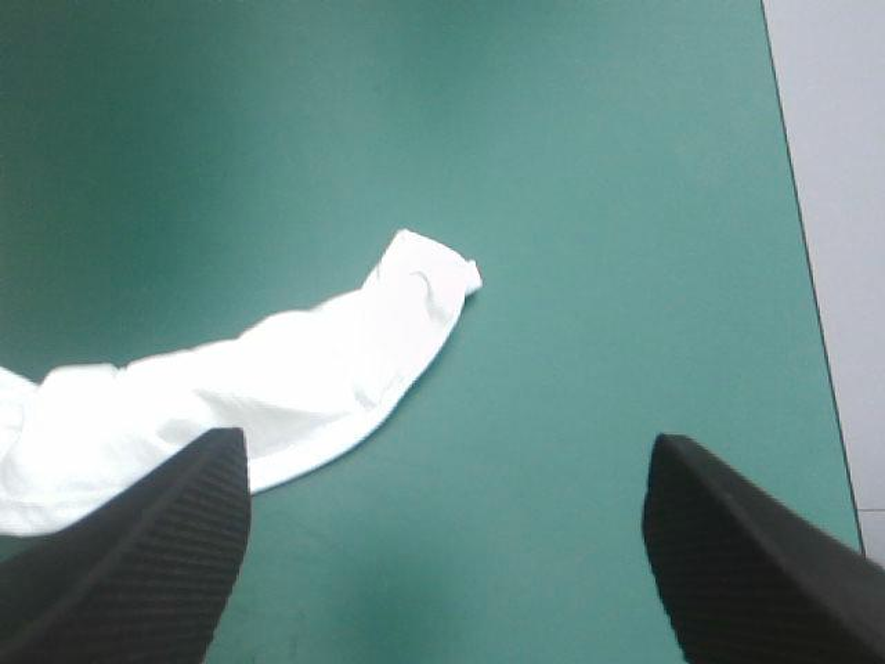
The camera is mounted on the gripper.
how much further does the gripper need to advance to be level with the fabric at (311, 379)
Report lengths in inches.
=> The fabric at (311, 379): 10.4in.
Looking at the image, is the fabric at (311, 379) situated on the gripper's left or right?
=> That's left.
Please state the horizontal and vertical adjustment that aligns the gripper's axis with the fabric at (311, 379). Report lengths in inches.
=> You'd move 3.1in left and 4.6in down.
